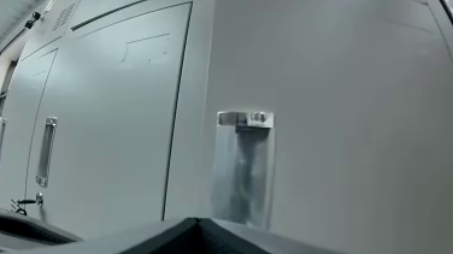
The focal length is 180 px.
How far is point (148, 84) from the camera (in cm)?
18.7
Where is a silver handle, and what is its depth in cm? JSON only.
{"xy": [245, 167], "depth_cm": 13.6}
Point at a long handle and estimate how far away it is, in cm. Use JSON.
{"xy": [43, 154], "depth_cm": 23.3}
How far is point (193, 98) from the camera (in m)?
0.17
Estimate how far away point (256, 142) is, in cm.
13.8
